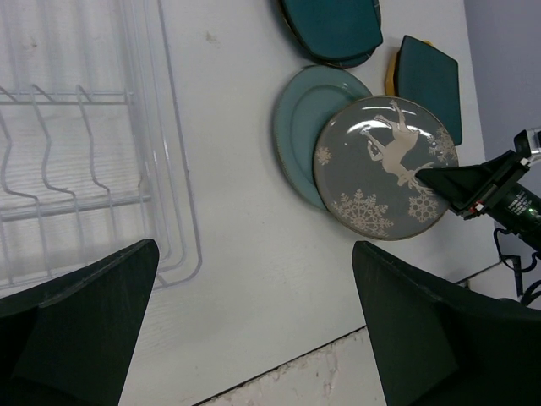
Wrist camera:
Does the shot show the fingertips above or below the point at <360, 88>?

Below

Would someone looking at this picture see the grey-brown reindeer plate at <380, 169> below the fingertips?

No

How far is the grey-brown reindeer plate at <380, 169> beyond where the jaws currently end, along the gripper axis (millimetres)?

About 270 mm

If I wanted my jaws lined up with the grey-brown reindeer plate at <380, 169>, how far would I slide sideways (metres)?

0.171 m to the right

